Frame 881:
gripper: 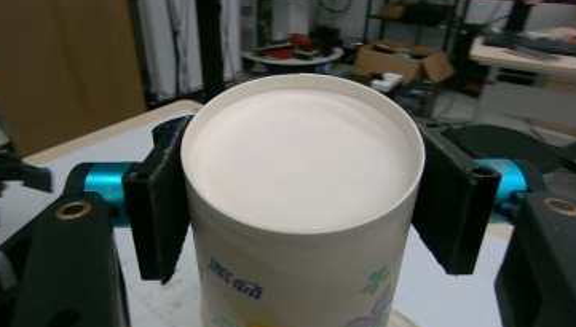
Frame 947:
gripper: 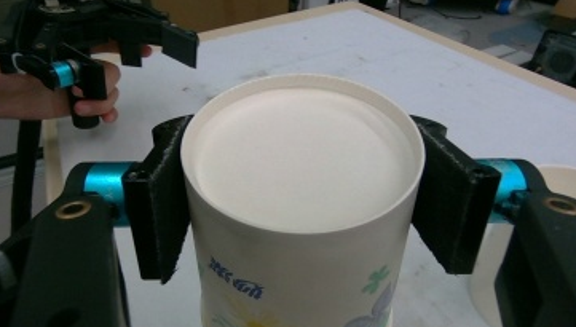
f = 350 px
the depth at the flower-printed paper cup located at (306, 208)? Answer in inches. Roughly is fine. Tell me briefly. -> Roughly 3 inches from the viewpoint.
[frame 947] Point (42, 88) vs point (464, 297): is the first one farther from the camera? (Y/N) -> Y
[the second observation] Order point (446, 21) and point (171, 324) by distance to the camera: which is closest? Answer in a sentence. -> Point (171, 324) is nearer the lens.
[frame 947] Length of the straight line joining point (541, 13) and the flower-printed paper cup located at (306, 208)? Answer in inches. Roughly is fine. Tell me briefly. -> 125 inches or so.
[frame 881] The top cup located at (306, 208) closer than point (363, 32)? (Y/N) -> Y
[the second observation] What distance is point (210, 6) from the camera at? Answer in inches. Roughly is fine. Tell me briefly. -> Approximately 69 inches.
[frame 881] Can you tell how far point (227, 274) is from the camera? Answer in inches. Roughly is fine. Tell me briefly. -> About 3 inches from the camera.
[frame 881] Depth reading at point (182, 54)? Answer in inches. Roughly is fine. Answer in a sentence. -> Its depth is about 55 inches.
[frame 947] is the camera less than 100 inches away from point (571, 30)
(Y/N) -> Y
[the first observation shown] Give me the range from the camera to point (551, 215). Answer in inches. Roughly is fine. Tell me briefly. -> 3 inches from the camera.
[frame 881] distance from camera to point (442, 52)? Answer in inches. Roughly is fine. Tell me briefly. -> Approximately 109 inches.
